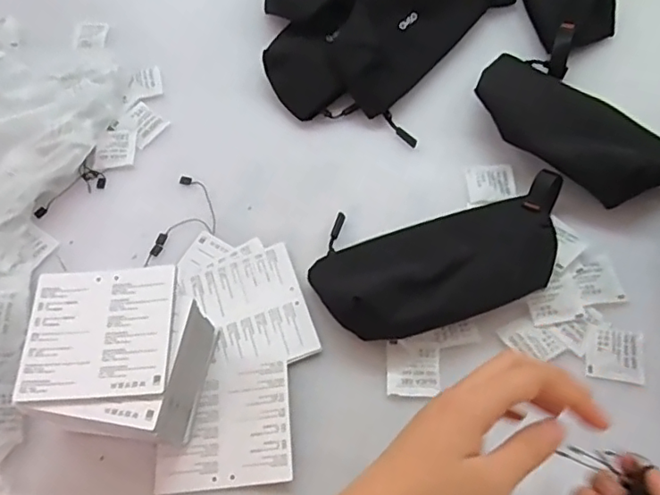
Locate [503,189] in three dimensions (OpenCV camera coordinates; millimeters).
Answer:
(153, -51, 490)

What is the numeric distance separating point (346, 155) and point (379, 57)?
0.098 metres

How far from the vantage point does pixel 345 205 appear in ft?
1.611

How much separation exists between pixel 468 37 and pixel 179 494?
0.501m

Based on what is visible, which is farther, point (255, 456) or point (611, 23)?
point (611, 23)

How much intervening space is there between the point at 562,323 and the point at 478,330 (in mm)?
64

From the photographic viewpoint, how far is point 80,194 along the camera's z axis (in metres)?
0.520

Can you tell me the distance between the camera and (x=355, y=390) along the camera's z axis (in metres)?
0.418

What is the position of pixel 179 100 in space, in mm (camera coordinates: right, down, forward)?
(-154, -150, 566)

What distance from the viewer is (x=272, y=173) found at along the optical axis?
516 mm

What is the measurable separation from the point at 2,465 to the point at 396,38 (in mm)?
501

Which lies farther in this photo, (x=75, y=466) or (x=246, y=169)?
(x=246, y=169)

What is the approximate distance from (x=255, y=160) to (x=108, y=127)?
0.150 meters

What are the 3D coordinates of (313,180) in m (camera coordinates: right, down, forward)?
(-0.015, -0.061, 0.507)

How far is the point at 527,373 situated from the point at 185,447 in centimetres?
24.8

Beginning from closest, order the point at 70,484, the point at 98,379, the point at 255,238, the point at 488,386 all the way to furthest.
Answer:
the point at 488,386
the point at 98,379
the point at 70,484
the point at 255,238

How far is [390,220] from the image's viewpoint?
0.483 meters

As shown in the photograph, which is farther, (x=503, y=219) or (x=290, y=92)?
(x=290, y=92)

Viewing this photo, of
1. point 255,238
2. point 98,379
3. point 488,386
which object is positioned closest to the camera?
point 488,386

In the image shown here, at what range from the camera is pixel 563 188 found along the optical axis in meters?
0.479

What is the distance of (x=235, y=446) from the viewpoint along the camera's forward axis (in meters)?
0.400

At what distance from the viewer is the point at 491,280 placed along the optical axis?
0.417 meters

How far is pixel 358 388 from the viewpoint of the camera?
418 mm
